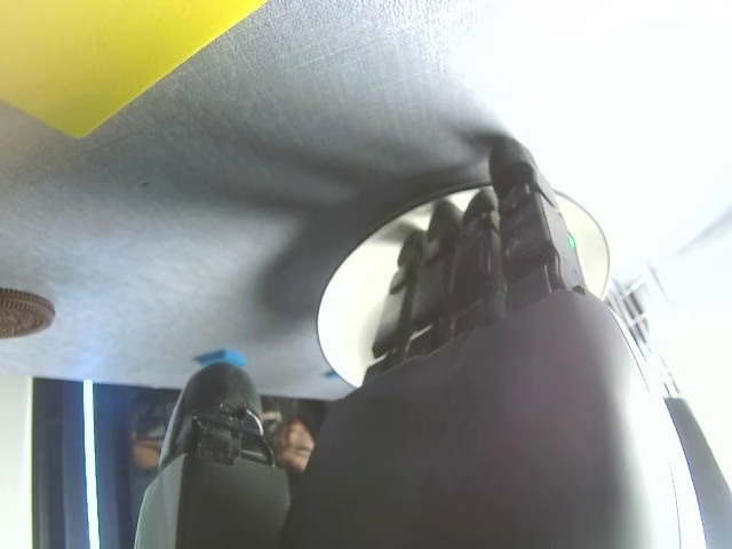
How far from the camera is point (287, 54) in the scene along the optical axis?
10.2cm

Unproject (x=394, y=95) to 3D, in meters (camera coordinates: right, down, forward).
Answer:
(0.001, -0.063, 0.120)

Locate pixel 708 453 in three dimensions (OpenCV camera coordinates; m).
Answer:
(0.474, 0.242, 0.553)

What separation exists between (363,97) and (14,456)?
576mm

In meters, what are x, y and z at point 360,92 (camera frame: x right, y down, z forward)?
(-0.010, -0.062, 0.116)

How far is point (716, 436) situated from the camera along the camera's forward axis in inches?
21.16

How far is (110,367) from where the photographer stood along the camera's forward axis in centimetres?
27.6

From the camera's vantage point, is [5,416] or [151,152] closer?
[151,152]

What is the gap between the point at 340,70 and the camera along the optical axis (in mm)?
109

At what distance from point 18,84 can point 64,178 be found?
0.037m

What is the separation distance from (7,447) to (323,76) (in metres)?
0.569

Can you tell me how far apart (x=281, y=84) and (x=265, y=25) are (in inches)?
0.61

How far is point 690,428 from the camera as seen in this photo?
1.862 feet

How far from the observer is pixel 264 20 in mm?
93

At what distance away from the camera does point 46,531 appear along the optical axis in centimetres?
41.4

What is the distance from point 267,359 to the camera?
1.212 ft

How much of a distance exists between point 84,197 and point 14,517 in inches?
19.40

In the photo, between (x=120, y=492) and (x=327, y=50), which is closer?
(x=327, y=50)

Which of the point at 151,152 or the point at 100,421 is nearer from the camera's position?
the point at 151,152

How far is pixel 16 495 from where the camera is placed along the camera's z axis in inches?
15.92
